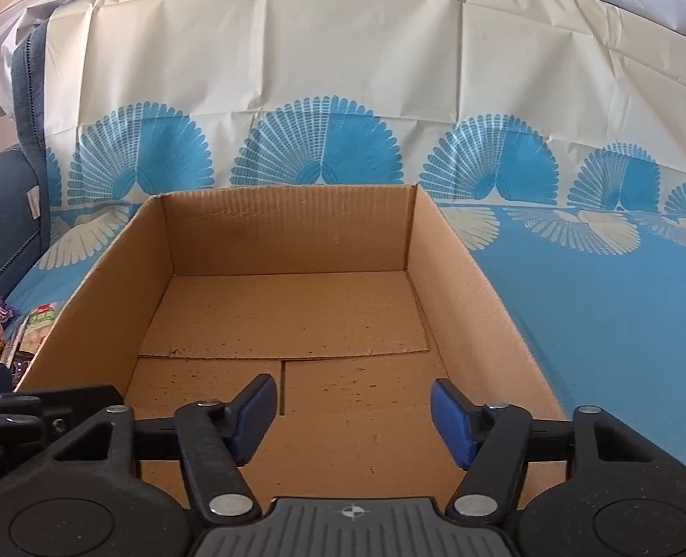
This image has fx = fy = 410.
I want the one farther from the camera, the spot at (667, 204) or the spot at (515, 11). spot at (667, 204)
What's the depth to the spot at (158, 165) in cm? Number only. 59.6
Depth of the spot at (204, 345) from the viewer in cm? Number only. 35.9
